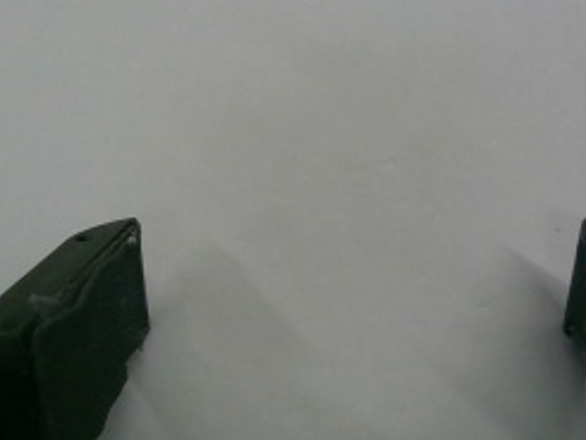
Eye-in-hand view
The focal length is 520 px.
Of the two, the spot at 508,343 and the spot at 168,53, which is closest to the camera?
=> The spot at 508,343
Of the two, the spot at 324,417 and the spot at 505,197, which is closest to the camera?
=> The spot at 324,417
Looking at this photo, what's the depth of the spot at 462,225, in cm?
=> About 11.4cm
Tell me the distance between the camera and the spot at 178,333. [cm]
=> About 10.4cm
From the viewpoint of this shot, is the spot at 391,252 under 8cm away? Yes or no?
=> No
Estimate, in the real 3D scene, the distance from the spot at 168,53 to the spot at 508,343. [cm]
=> About 10.8cm
